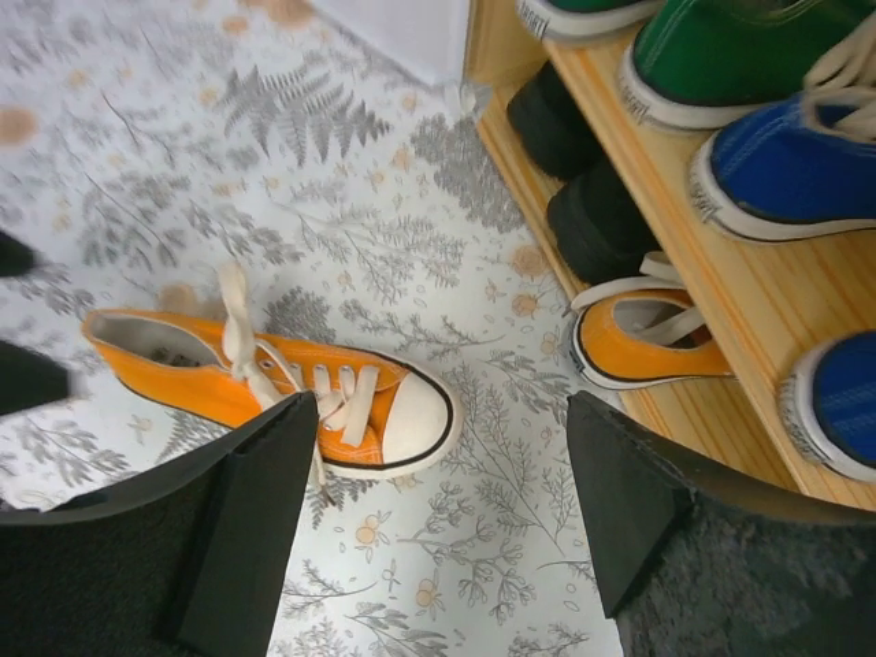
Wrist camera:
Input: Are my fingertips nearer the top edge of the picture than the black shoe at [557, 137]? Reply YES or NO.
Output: NO
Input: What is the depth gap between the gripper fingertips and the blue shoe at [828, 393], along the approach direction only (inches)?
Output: 1.8
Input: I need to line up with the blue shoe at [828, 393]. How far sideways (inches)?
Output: 6.5 right
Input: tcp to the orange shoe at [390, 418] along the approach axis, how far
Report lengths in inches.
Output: 4.0
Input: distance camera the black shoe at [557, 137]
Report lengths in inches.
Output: 15.9
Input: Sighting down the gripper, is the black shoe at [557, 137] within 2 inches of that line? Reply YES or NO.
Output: NO
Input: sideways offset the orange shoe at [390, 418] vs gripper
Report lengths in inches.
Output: 1.3 left
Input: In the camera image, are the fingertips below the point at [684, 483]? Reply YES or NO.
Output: NO
